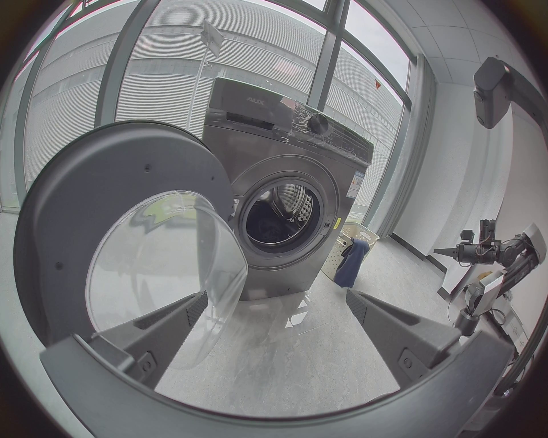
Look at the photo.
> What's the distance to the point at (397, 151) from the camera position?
150 cm
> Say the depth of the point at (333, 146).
41 cm
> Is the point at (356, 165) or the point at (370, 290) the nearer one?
the point at (356, 165)
